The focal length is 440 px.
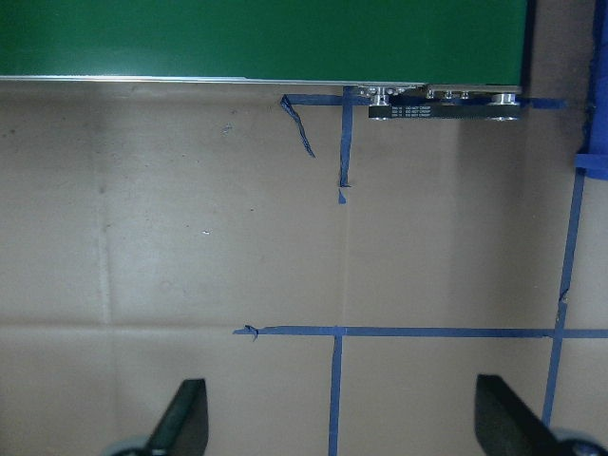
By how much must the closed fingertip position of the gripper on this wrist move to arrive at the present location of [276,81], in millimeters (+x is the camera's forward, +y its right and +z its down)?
(199, -35, -177)

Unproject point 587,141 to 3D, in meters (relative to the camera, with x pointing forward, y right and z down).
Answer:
(0.442, 0.283, -0.087)

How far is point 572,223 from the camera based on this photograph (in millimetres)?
459

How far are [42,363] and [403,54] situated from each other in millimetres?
484

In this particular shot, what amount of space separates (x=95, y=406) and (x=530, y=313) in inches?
19.31

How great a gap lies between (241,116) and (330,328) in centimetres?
23.9

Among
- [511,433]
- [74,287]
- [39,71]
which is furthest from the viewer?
[74,287]

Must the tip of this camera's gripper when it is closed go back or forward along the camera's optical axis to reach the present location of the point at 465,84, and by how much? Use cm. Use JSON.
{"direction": "forward", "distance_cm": 19.8}

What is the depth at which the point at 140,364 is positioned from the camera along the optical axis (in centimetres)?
48.4

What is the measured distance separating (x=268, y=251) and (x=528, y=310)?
0.943ft

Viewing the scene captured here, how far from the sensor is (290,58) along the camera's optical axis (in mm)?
355

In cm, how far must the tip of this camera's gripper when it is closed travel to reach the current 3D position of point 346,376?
34.8

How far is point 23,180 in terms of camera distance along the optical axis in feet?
1.450

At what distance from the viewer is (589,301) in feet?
1.560

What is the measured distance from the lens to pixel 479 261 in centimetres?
46.5

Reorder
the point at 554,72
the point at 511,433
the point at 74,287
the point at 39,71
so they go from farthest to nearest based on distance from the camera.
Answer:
the point at 74,287, the point at 554,72, the point at 39,71, the point at 511,433

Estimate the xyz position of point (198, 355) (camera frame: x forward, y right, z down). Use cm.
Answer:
(48.3, -11.8, 13.9)

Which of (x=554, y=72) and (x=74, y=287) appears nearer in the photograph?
(x=554, y=72)

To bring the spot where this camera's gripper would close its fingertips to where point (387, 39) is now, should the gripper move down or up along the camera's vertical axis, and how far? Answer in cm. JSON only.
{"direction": "up", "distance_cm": 20.9}

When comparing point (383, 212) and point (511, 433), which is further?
point (383, 212)

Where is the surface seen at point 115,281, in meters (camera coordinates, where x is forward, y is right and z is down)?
(0.465, -0.200, 0.056)

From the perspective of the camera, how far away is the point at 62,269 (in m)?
0.461

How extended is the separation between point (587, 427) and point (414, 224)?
320mm

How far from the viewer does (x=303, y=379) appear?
19.28 inches

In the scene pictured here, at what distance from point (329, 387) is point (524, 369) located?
0.716 feet

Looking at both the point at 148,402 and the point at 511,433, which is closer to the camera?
the point at 511,433

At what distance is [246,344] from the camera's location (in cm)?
48.1
